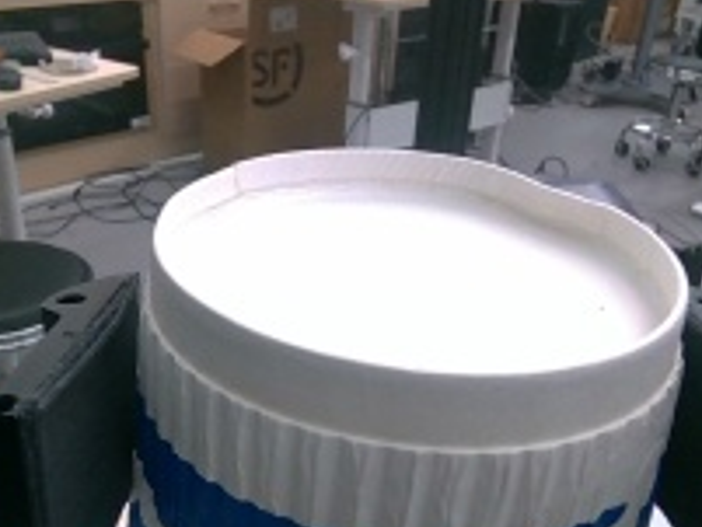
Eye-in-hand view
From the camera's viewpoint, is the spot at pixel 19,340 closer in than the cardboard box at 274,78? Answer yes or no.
Yes
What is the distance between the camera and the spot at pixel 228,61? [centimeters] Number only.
260.4
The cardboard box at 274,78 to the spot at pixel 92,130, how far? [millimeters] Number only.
701
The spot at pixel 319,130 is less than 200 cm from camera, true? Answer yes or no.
No
